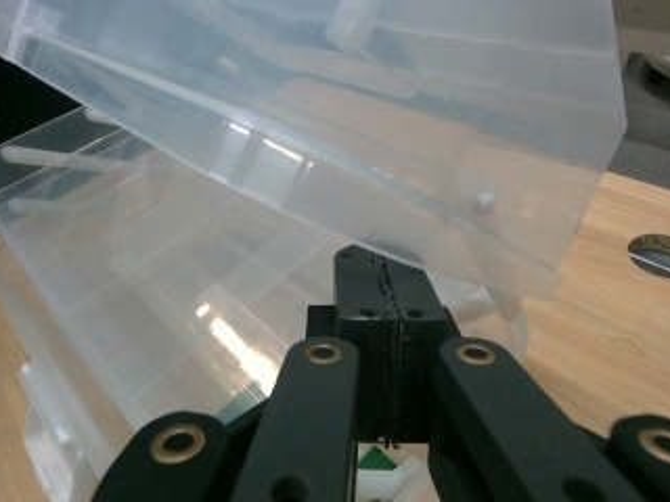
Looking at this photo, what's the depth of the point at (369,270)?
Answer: approx. 4.1 inches
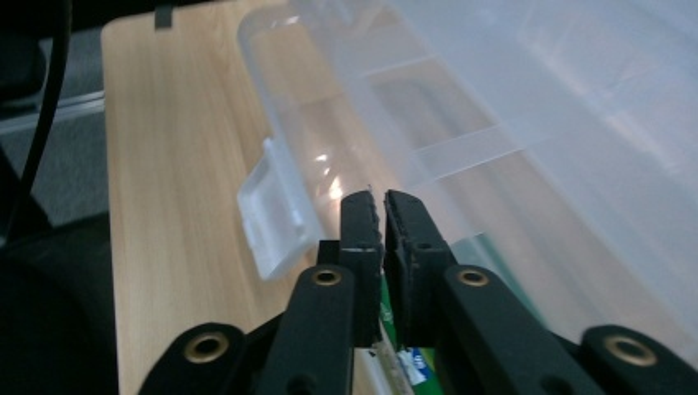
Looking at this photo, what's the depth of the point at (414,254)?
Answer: approx. 3.0 inches
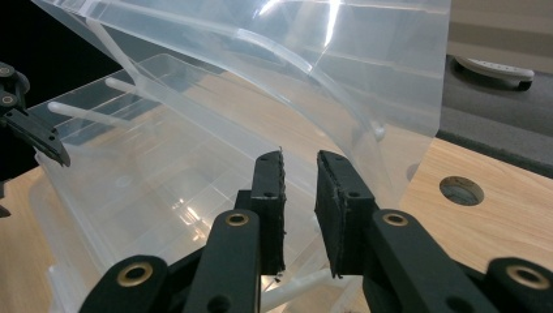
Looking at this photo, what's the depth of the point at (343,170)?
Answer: approx. 3.7 inches
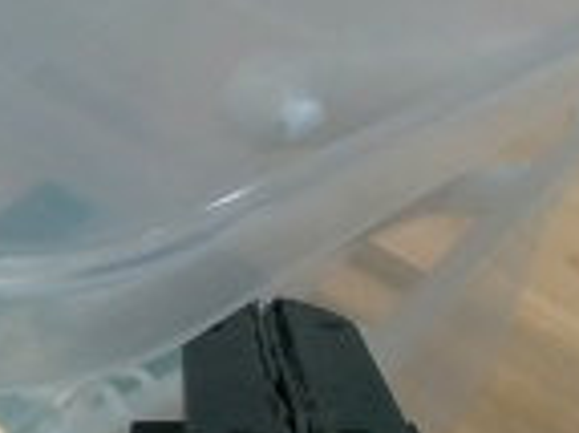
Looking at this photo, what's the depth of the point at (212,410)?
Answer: approx. 3.3 inches
